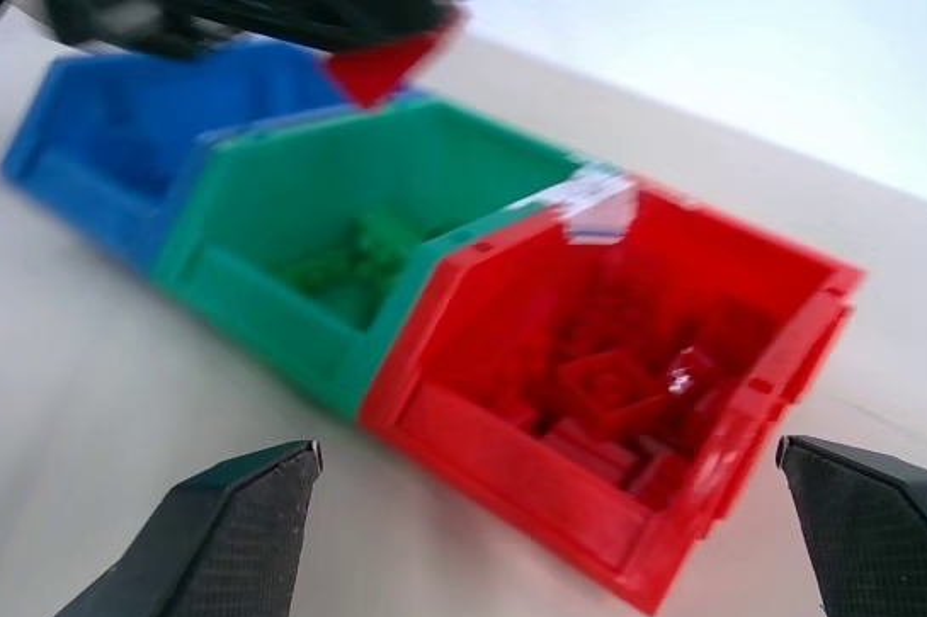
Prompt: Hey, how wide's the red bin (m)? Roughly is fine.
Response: Approximately 0.12 metres

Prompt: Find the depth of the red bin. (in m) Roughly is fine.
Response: Approximately 0.26 metres

